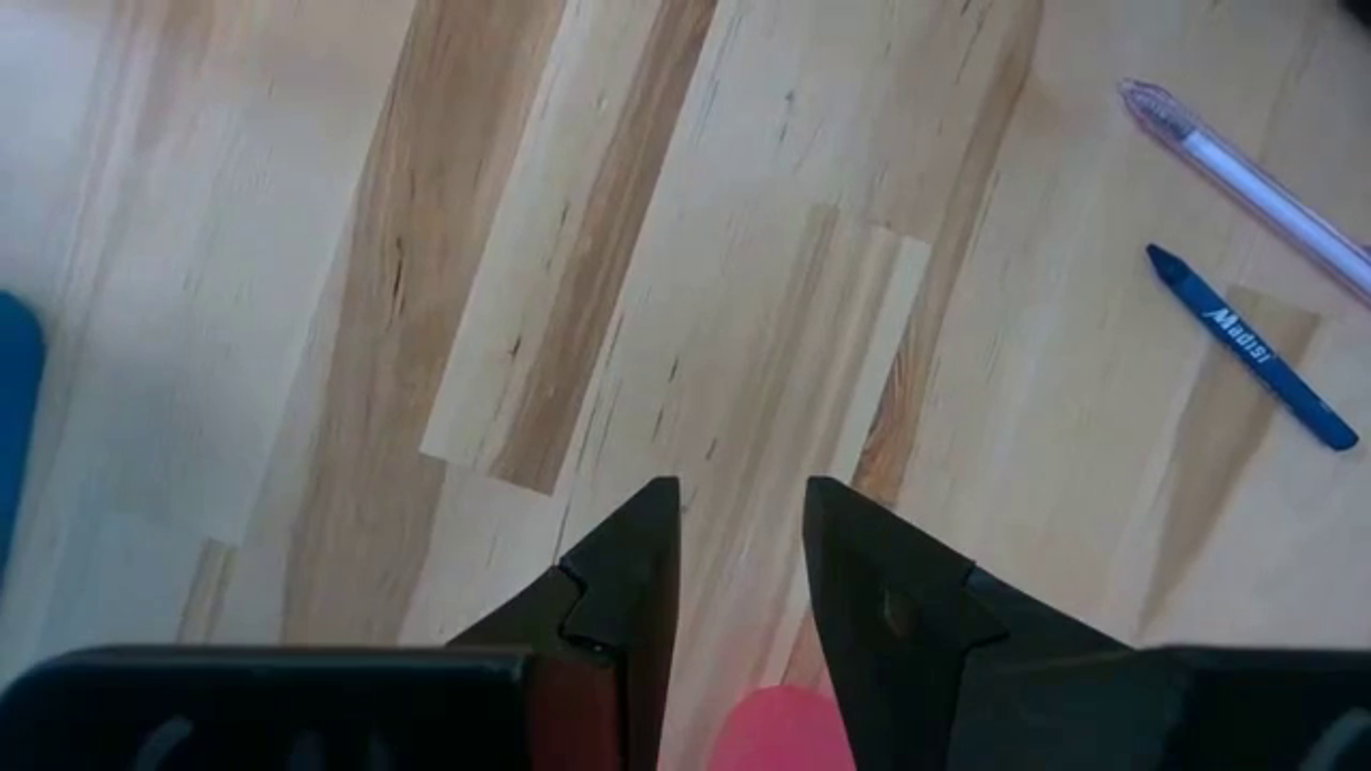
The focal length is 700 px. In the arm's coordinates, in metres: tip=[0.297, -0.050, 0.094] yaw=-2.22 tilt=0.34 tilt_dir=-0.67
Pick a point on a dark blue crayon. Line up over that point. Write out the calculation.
Dark blue crayon: pixel (1264, 365)
Spot straight below the gripper: (721, 452)
Gap right in the picture ≈ 0.172 m
Gap up in the picture ≈ 0.028 m
Picture right, in the arm's axes = (cos(yaw), sin(yaw)) = (cos(-2.22), sin(-2.22)) = (-0.605, -0.797)
Picture up, in the arm's axes = (-sin(yaw), cos(yaw)) = (0.797, -0.605)
Move = gap right · picture right + gap up · picture up = 0.172 · (-0.605, -0.797) + 0.028 · (0.797, -0.605) = (-0.082, -0.154) m
Goal = tip + move = (0.297, -0.050) + (-0.082, -0.154) = (0.215, -0.204) m
Length of the move = √((-0.082)² + (-0.154)²) = 0.174 m
Lined up to begin with (within 0.02 m)? 0.174 ≥ 0.02, so no
